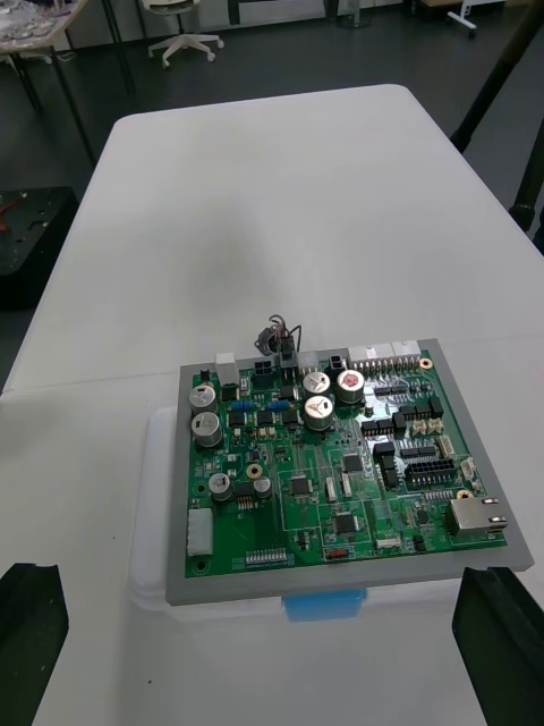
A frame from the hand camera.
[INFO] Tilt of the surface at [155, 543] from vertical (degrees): 78 degrees
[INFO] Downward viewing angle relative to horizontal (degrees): 48 degrees
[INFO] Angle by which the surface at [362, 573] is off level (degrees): 1 degree
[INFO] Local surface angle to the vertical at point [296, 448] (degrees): 87 degrees
